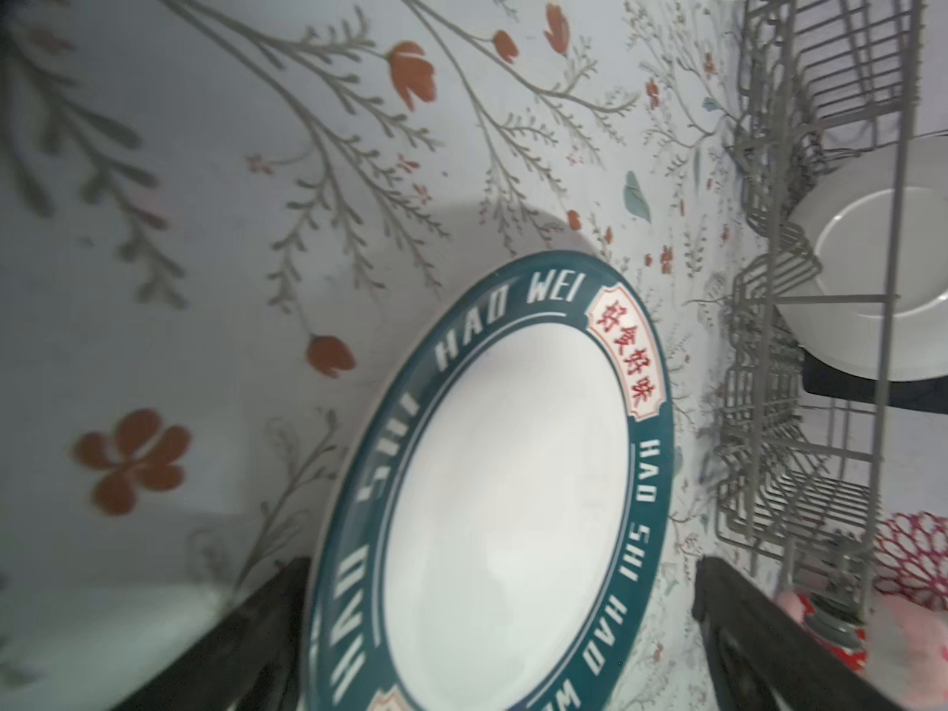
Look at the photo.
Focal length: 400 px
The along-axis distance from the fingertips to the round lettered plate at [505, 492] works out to 4 centimeters.
